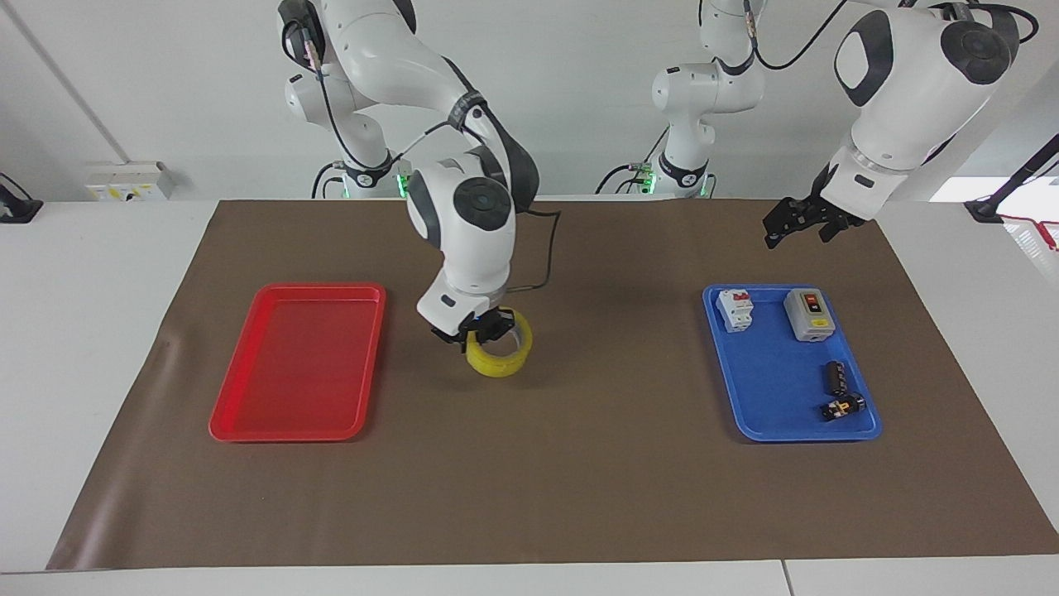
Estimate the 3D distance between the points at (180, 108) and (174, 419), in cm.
126.5
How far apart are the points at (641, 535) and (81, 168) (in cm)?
224.3
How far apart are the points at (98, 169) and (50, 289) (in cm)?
106.2
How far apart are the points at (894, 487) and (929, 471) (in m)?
0.081
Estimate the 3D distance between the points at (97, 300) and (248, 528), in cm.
62.5
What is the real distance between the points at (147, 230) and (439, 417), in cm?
84.1
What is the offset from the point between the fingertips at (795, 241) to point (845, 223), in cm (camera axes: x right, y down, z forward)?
4.0, -1.9, -6.2
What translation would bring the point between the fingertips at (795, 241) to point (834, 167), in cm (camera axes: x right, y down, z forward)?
-4.8, -6.8, -18.0
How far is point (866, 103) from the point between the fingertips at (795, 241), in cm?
25.0
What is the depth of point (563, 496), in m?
0.842
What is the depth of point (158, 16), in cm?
144.6
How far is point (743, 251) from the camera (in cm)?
116.1
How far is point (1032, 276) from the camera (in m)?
1.152
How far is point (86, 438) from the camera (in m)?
0.880
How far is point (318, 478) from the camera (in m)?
0.850
